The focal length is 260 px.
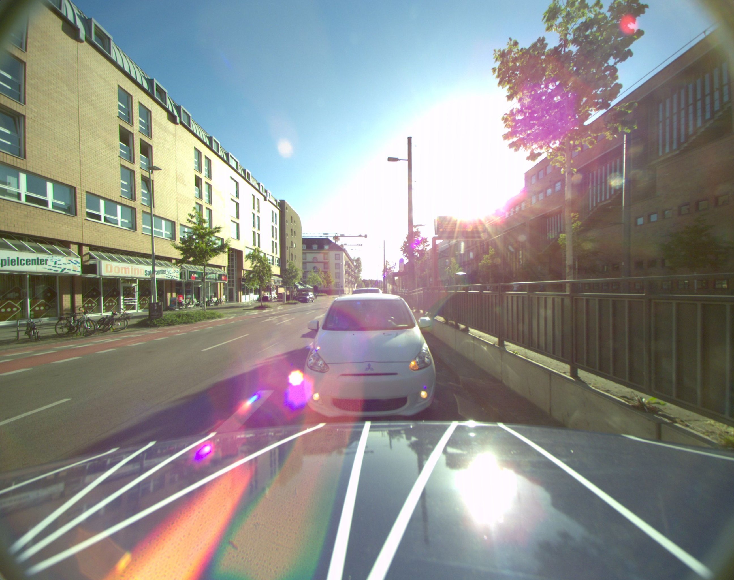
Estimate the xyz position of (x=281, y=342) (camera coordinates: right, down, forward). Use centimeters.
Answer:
(-296, 169, 881)

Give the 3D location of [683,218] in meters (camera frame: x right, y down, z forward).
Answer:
(27.04, -6.37, 22.11)

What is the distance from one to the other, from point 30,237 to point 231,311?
12.4 metres

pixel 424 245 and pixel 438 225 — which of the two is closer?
pixel 438 225

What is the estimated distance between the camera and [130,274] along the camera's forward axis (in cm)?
1825

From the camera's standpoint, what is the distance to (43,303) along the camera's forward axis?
14.5 m

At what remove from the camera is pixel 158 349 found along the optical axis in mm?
8470

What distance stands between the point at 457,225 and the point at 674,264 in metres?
23.1

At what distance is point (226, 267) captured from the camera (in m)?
31.5

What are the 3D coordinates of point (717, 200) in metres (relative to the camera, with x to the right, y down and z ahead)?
(27.87, -7.39, 20.58)

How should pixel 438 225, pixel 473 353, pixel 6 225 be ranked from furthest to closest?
pixel 6 225, pixel 438 225, pixel 473 353

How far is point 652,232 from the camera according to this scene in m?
24.5

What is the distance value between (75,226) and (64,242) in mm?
1086

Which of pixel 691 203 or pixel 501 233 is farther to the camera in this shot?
pixel 501 233

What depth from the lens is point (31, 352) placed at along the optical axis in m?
8.57

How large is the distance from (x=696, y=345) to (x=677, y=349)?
10 centimetres

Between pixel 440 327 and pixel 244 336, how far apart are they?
25.2 ft

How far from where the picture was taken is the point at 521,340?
11.2 ft

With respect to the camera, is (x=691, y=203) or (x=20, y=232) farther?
(x=691, y=203)

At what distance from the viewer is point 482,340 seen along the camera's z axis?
4.52 meters

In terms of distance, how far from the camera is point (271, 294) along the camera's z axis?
50232 mm

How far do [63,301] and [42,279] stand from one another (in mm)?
1513

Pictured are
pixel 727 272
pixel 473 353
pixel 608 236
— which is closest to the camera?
pixel 473 353
